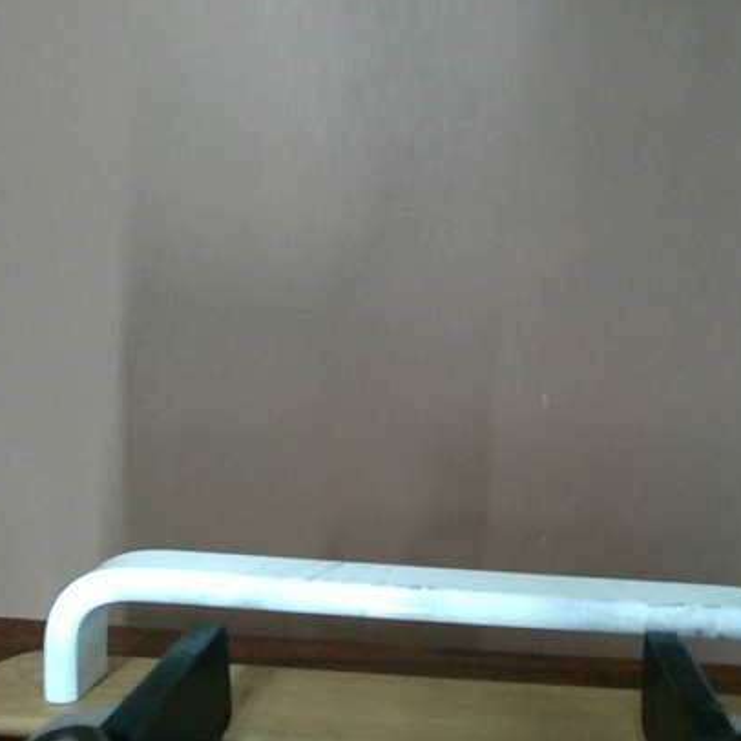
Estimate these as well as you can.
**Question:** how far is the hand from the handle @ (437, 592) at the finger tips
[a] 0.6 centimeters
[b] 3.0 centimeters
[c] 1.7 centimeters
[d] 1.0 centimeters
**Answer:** b

